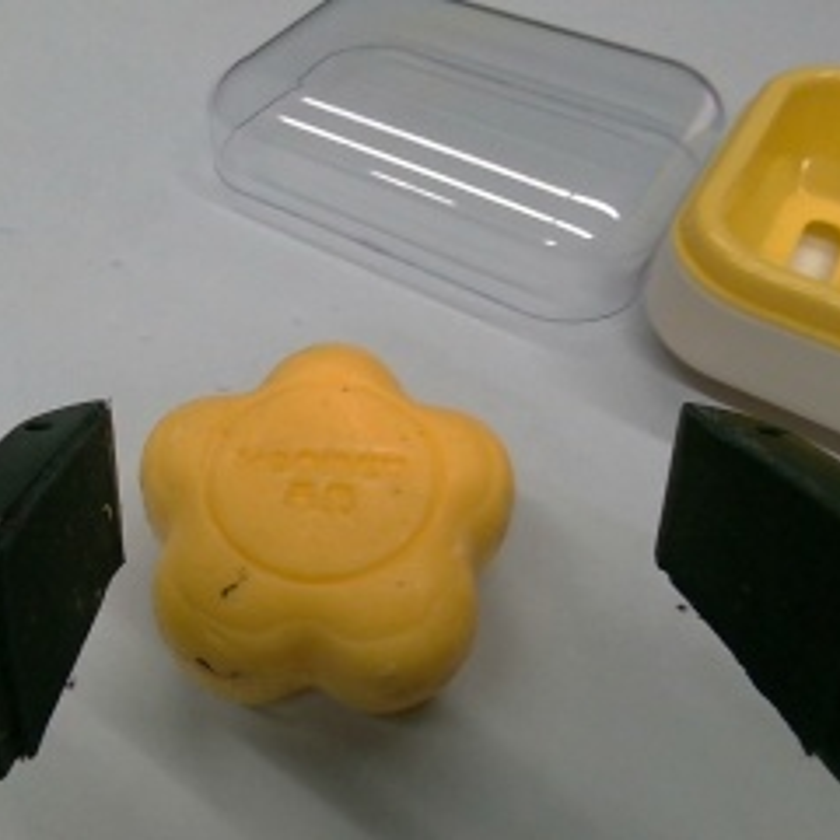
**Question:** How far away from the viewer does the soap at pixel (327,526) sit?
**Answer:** 0.12 meters.

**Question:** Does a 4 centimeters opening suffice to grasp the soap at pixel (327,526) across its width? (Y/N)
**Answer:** N.

